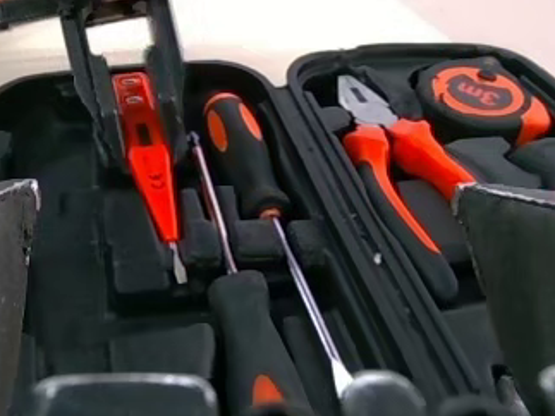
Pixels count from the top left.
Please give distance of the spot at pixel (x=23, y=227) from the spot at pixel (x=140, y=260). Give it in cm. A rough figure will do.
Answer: 15 centimetres
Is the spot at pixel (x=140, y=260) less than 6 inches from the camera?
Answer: Nope
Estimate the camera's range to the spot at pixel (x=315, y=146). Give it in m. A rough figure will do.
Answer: 0.30 metres
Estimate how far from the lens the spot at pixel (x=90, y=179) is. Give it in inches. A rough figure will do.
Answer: 12 inches
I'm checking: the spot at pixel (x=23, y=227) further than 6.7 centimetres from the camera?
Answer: Yep
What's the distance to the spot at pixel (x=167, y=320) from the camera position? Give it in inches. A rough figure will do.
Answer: 10 inches
